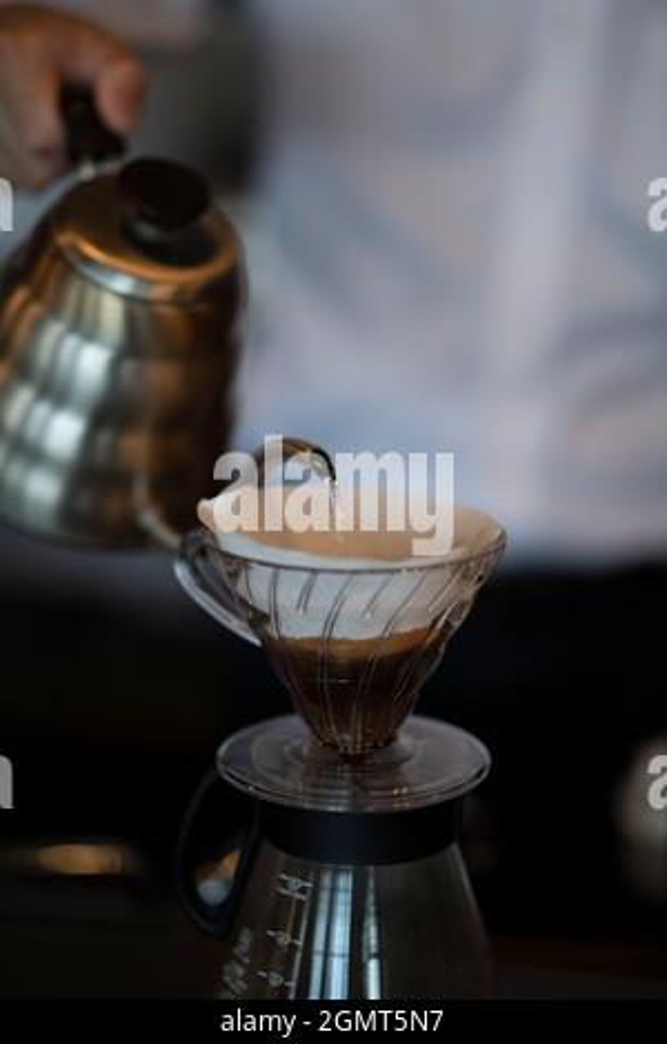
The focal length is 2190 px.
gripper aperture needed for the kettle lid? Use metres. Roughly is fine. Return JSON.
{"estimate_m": 0.09}

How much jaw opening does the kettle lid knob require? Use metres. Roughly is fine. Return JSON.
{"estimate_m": 0.04}

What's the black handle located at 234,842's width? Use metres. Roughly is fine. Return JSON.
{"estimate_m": 0.03}

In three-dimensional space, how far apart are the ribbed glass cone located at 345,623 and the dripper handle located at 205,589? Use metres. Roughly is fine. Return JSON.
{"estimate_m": 0.08}

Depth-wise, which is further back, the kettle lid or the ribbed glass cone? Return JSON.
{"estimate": "kettle lid"}

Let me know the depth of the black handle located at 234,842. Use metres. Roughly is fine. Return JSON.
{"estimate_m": 0.84}

